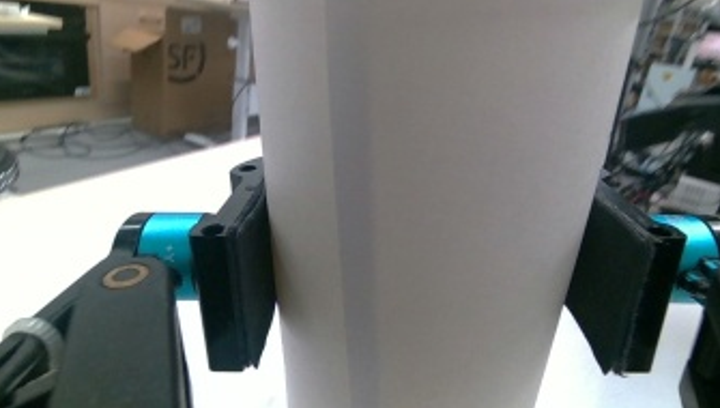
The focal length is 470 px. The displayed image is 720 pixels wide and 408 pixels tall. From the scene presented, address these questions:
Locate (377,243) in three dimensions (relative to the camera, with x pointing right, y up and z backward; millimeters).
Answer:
(3, -6, -69)

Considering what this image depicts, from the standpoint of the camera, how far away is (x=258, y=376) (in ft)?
0.73

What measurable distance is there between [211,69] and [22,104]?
871 mm

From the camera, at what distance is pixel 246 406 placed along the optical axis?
0.21 meters

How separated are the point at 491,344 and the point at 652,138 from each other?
261 millimetres

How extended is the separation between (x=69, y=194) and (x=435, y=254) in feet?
1.24

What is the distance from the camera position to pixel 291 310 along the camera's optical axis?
8.7cm

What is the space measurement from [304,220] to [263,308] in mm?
23

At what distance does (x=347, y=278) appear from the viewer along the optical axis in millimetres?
73

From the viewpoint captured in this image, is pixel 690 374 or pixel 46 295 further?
pixel 46 295

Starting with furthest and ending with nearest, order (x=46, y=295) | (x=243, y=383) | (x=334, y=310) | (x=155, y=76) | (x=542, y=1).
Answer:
(x=155, y=76) > (x=46, y=295) > (x=243, y=383) > (x=334, y=310) > (x=542, y=1)

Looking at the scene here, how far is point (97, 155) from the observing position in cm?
209.6

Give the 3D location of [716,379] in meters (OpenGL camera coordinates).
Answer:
(0.052, -0.025, -0.067)

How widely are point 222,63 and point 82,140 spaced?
772 mm

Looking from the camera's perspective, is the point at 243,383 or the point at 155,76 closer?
the point at 243,383

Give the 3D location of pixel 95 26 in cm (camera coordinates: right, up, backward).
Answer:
(-132.9, 89.3, -233.4)

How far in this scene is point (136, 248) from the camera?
0.08 meters

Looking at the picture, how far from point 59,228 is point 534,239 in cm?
33.6

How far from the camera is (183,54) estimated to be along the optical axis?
7.514 feet

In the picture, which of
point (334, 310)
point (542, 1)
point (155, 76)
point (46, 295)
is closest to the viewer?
point (542, 1)

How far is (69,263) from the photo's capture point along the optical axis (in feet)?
0.93

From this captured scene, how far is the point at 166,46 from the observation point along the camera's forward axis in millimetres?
2216
